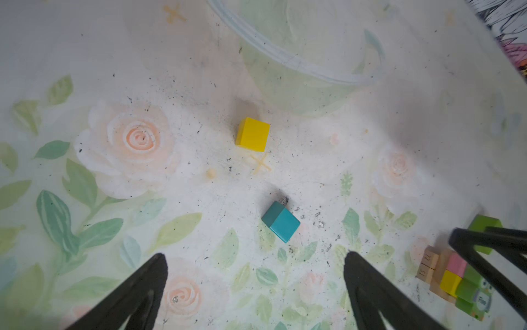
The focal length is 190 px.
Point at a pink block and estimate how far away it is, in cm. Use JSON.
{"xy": [456, 266], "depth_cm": 30.1}
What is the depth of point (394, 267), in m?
0.315
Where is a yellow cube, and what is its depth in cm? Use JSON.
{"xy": [253, 131], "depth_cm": 20.5}
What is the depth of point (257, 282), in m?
0.244
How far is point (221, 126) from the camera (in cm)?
22.5
